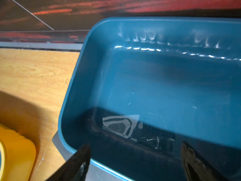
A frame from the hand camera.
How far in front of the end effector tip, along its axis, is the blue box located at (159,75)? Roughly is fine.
approximately 158 millimeters
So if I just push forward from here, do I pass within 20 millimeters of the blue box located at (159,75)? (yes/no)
no
